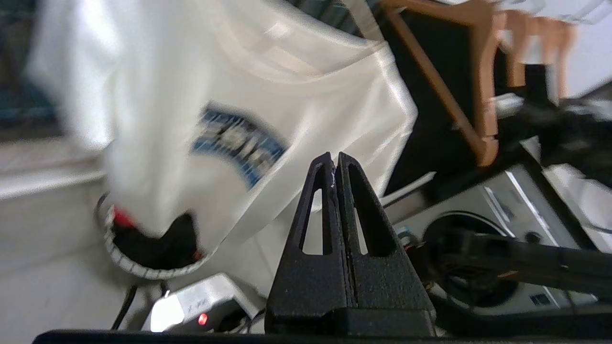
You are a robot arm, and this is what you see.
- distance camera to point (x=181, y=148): 53.6 cm.
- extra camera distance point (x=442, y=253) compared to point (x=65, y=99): 19.9 cm.
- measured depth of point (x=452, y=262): 60.9 cm.
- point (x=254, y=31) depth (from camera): 35.5 cm.
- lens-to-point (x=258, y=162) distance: 55.4 cm.
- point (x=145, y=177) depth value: 61.1 cm.
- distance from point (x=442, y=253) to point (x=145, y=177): 61.8 cm.
